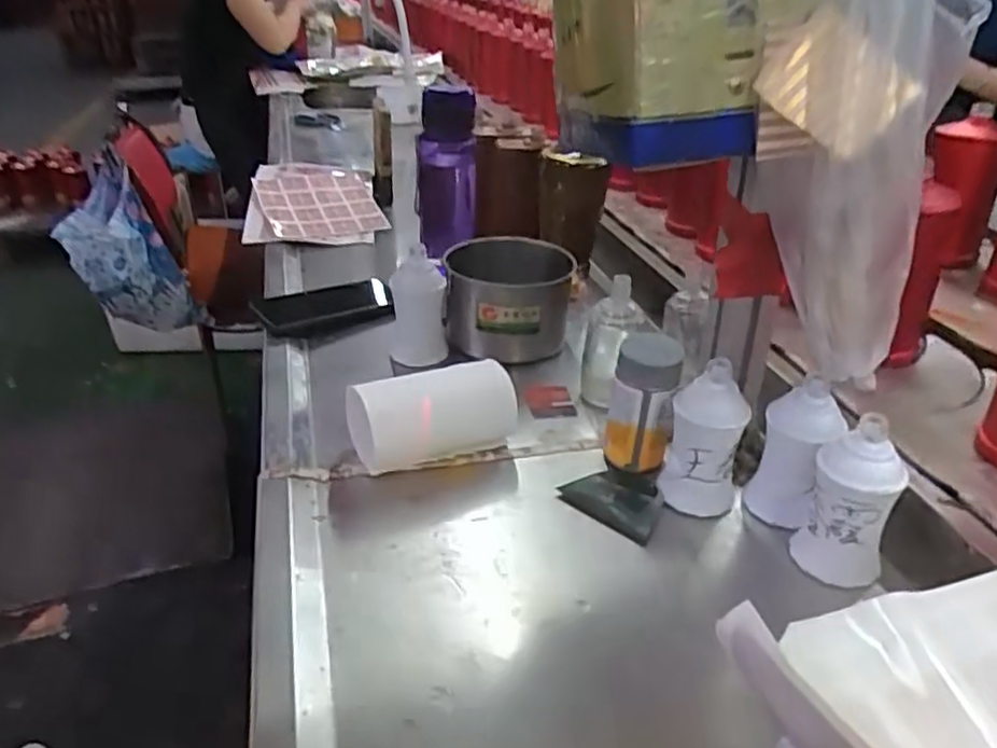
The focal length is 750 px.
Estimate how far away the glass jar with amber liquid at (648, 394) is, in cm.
62.6
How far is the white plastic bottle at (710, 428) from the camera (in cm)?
57.5
